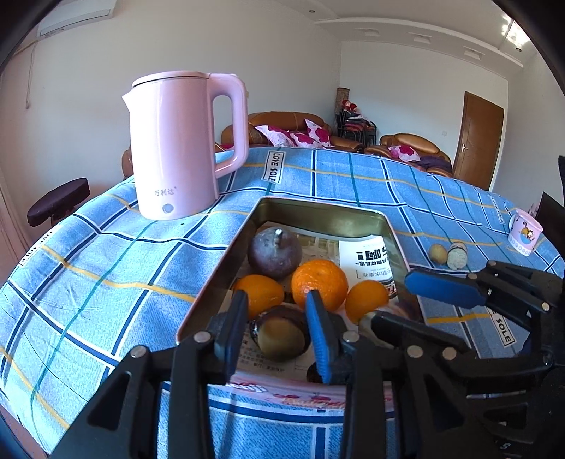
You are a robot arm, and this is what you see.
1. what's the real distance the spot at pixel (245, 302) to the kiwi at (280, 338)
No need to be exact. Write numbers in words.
Thirty-six millimetres
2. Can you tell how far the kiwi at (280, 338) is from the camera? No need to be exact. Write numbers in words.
One hundred twenty-two millimetres
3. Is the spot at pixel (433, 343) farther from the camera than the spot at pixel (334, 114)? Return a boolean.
False
